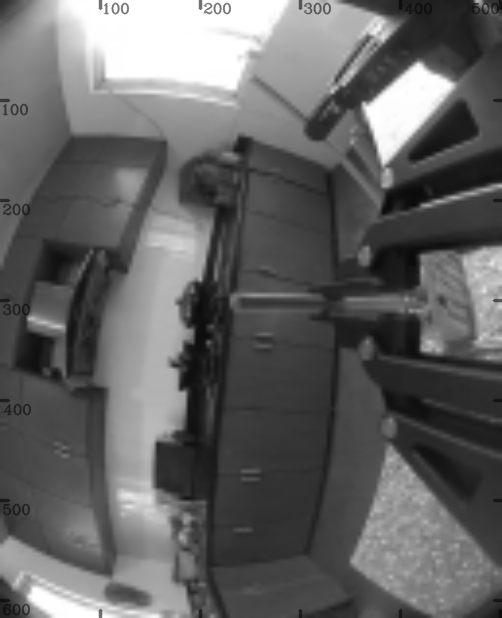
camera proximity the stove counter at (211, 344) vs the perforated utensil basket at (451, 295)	perforated utensil basket
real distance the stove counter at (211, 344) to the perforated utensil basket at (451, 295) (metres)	1.33
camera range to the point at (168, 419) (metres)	1.61
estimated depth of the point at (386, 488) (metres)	0.30
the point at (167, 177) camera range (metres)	2.04
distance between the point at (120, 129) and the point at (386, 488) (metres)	2.61
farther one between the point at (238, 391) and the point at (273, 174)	point at (273, 174)
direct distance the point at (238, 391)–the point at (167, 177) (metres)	1.99
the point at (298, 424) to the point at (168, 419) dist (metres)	0.93
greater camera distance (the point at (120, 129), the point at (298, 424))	point at (120, 129)
